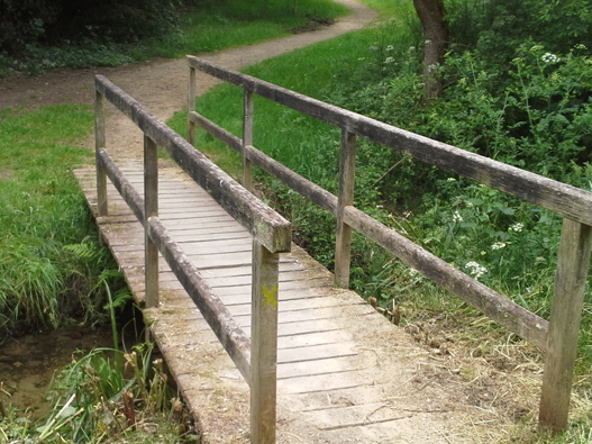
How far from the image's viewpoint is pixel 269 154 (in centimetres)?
901

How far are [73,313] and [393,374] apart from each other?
3.27m

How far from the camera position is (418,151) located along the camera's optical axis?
3944 millimetres

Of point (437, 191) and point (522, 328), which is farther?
point (437, 191)

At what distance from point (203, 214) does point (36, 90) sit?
7.74m

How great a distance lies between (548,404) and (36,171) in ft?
20.8

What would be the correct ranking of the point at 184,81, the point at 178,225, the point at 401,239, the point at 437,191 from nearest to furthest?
the point at 401,239 → the point at 178,225 → the point at 437,191 → the point at 184,81

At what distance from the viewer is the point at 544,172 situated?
6.34 meters

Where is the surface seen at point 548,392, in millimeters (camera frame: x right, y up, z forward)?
(1021, -689, 3166)

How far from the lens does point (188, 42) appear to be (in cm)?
1869

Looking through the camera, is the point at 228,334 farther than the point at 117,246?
No

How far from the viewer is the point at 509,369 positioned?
12.9ft

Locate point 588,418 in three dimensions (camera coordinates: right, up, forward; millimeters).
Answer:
(1239, -834, 3322)

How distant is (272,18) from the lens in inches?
938

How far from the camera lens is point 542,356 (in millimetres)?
4039

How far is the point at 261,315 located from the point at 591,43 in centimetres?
724

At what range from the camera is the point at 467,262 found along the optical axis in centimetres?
525

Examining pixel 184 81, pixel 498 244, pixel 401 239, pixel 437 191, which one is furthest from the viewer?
pixel 184 81

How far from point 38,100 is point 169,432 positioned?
9732 mm

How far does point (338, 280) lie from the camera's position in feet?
16.5

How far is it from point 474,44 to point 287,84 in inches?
143

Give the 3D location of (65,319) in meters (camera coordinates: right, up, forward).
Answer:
(-1.77, -0.75, 6.11)

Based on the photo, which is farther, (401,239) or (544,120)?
(544,120)
